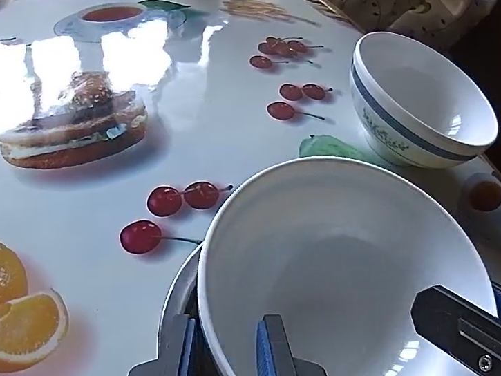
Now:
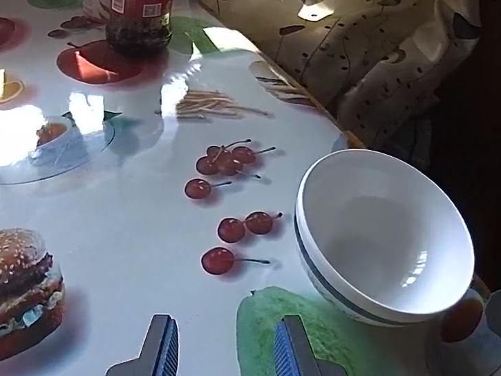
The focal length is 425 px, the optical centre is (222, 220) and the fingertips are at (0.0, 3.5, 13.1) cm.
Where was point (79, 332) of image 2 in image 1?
[159, 145]
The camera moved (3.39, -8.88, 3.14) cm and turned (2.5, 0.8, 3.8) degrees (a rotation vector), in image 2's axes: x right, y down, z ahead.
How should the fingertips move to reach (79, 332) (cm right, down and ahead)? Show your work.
In image 1: (159, 145)
Lens distortion: noticeable, but triangulation still works here
Corrected for the turn = (159, 145) rotated by (-2.5, -0.8, -3.8) degrees = (149, 168)
Parallax in y = 168 - 332 = -164 px
Pixels from centre = 168 - 220 = -52 px
Depth = (focal length * move down - pixels from centre * move ahead) / parallax = (425 * (-8.88) - (-52) * 3.14) / (-164) = (-3774 - (-163.28)) / (-164) = -3610.72 / (-164) = 22.0 cm
Right of the camera ≈ -7.9 cm
Down from the camera ≈ 6.2 cm
From the fingertips = (right, down, depth) - fingertips = (-7.9, 6.2, 22.0) - (0.0, 3.5, 13.1) = (-7.9, 2.7, 8.9) cm
Between the fingers? no
